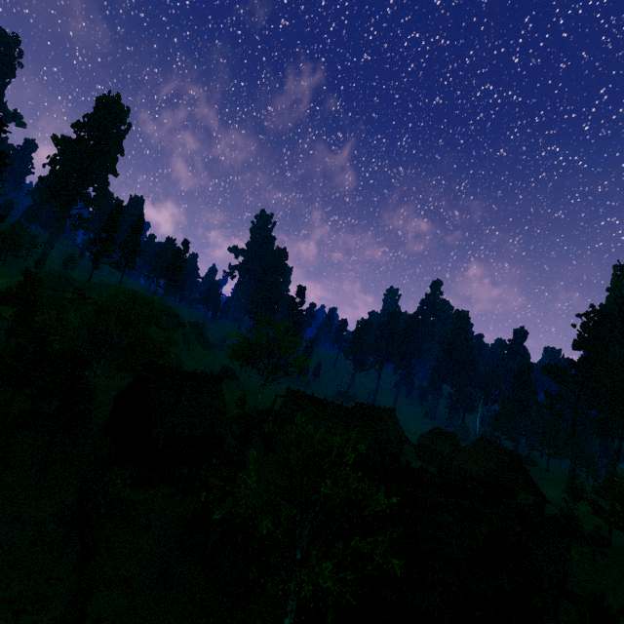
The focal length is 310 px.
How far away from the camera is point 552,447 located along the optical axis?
69000mm

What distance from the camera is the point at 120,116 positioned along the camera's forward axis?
72500mm

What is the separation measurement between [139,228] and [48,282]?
78.2 ft

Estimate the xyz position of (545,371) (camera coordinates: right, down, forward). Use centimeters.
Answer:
(4996, 1283, 6675)

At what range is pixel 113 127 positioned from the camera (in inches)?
2825

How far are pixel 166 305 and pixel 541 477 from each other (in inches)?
3467

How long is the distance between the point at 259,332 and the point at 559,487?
213 feet

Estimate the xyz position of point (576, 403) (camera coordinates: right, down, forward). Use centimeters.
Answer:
(5308, 1828, 6256)

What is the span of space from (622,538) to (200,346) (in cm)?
8256

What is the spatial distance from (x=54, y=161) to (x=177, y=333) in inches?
1849

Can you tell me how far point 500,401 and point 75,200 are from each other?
112 metres

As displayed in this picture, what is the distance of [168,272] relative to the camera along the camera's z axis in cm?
7381

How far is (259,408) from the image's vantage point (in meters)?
57.4

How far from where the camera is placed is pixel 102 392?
136 ft

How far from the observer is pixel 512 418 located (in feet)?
249

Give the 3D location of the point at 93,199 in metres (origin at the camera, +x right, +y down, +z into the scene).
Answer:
(-50.64, -26.06, 72.19)

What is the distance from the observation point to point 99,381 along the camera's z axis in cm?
4366

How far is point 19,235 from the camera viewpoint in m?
55.1
